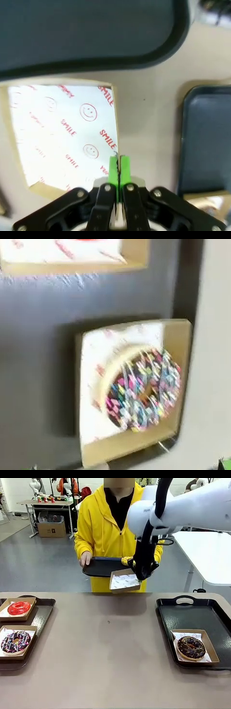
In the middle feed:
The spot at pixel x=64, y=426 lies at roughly thirty-four centimetres from the camera.
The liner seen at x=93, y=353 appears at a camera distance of thirty-one centimetres.
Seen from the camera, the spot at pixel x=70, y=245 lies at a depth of twenty-seven centimetres.
